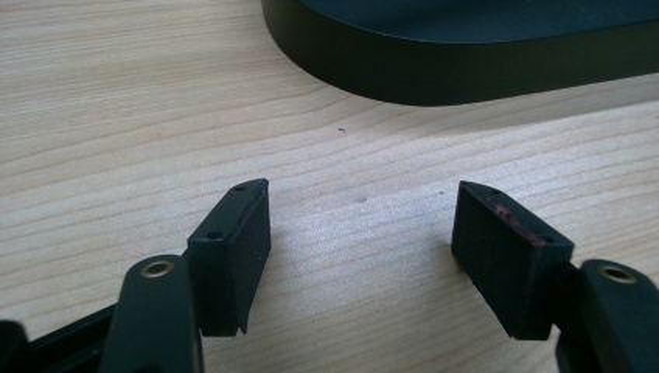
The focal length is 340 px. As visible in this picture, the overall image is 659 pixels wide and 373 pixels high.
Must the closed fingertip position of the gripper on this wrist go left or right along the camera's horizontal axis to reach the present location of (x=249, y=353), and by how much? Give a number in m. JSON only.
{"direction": "left", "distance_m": 0.032}

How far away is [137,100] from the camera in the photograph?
137 mm

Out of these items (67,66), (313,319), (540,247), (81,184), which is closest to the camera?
(540,247)

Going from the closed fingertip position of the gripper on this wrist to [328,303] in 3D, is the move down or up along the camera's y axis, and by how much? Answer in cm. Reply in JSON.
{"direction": "down", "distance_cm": 2.7}

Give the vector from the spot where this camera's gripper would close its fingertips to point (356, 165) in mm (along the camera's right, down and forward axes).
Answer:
(0, -15, 9)

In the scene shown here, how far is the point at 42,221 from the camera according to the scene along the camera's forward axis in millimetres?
111

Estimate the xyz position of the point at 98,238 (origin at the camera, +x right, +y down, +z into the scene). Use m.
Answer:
(-0.074, 0.017, 0.108)

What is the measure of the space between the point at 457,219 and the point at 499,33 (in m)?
0.069

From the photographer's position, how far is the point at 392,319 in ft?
0.316

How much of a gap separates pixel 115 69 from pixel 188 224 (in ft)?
0.287

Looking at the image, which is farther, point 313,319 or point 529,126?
point 529,126

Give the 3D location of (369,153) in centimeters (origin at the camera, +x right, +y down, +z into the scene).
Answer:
(1.4, -1.2, 12.5)

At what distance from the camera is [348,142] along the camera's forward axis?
0.127 metres

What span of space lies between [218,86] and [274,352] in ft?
0.346

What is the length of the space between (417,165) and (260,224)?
6.5cm

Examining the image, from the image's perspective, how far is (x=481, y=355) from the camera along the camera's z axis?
0.092 m

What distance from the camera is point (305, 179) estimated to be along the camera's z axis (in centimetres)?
11.9

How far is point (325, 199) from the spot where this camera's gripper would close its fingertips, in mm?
12

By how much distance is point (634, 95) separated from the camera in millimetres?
140

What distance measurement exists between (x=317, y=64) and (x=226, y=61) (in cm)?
4.3

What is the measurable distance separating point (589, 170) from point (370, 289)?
0.093 meters

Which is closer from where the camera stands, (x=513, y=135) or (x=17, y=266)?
(x=17, y=266)

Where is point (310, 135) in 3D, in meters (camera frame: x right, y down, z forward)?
(-0.008, -0.019, 0.129)

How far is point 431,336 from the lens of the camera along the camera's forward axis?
94 millimetres

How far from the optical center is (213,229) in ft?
0.222

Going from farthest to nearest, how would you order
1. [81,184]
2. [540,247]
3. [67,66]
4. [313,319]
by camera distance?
1. [67,66]
2. [81,184]
3. [313,319]
4. [540,247]

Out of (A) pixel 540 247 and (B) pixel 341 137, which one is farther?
(B) pixel 341 137
